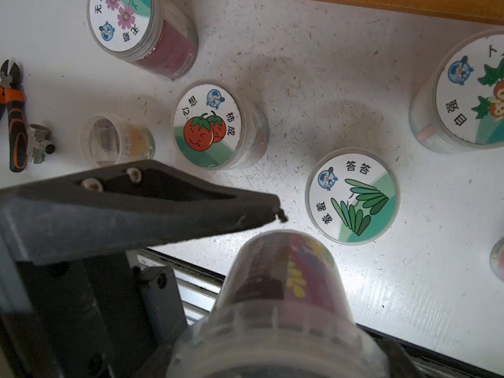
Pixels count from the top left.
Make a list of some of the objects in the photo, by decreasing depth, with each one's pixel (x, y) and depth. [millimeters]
1. metal fitting: [40, 145]; 413 mm
2. plastic cup with lid: [352, 195]; 244 mm

